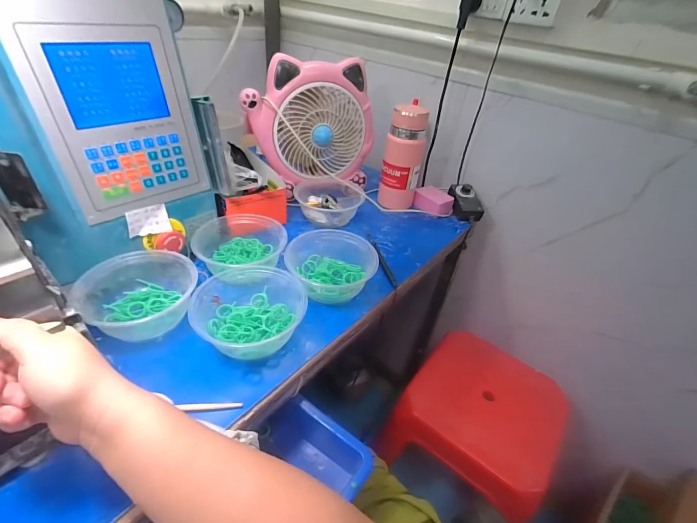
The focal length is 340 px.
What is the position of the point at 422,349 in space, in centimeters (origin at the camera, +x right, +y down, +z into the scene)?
(23.8, 28.3, 110.9)

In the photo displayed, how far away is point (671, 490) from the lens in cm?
73.7

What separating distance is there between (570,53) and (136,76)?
681mm

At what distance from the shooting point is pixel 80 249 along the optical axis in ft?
1.394

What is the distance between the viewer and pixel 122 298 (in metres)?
0.459

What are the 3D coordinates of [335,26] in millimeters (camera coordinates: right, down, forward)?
(-34, -584, 853)

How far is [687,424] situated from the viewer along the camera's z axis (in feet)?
2.221

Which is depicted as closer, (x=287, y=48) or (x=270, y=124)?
(x=270, y=124)

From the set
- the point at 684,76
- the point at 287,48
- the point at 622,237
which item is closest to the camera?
the point at 684,76

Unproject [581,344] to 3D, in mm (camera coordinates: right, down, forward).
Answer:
(578, 207, 854)

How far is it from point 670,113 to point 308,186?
0.620 m

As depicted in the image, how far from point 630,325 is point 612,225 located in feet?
0.630

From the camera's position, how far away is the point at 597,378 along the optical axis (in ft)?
2.872

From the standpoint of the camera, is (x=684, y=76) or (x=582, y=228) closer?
(x=684, y=76)

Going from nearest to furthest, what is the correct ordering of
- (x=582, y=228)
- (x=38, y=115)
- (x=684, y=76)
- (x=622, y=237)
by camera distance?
(x=38, y=115)
(x=684, y=76)
(x=622, y=237)
(x=582, y=228)

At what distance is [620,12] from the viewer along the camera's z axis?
54.6cm

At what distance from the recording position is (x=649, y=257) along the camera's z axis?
53.6 cm

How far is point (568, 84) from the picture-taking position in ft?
2.118

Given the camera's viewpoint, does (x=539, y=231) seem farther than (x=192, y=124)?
Yes

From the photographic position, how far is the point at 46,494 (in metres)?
0.296

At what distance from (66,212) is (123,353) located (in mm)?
178

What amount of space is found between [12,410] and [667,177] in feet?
2.710

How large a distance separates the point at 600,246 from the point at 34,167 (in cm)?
91.9
